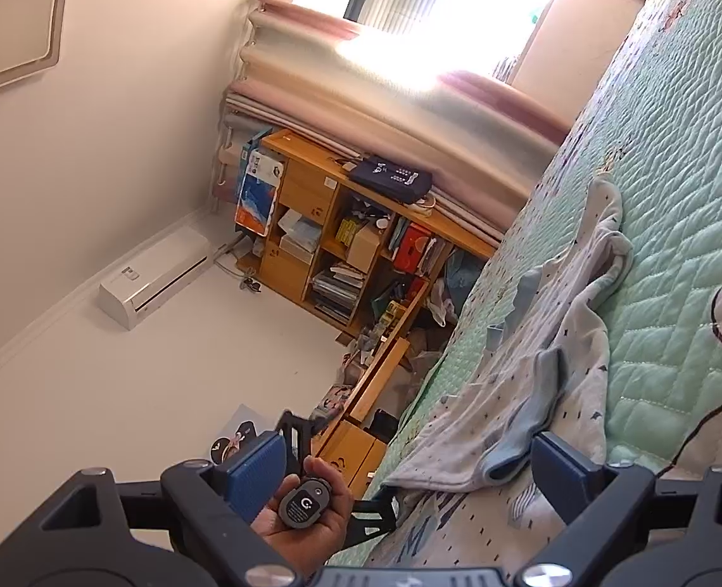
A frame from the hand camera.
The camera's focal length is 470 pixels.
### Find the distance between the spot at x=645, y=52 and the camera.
0.54 m

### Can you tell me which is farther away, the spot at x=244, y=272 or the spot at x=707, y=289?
the spot at x=244, y=272

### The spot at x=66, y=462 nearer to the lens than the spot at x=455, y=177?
yes

